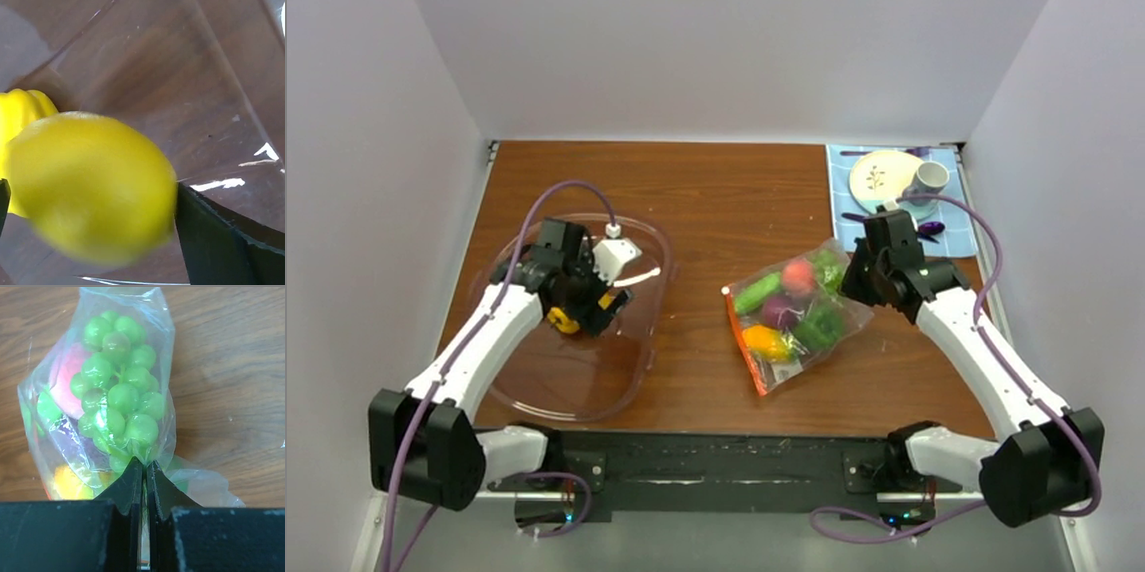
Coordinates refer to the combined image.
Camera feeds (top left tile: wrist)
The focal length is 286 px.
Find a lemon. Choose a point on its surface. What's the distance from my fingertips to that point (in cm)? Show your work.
Where the fingertips would meet: pixel (90, 186), depth ≈ 14.8 cm
Lemon: pixel (94, 185), depth ≈ 11.9 cm
Forward = object depth − fingertip depth = 11.9 − 14.8 = -2.9 cm
Right of the fingertips ≈ 0.3 cm
Down from the fingertips ≈ -0.5 cm
Straight-line distance = √(forward² + right² + down²) = √((-2.9)² + 0.3² + (-0.5)²) = 3.0 cm
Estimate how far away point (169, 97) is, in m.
0.222
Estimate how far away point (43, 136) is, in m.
0.130
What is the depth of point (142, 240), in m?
0.121
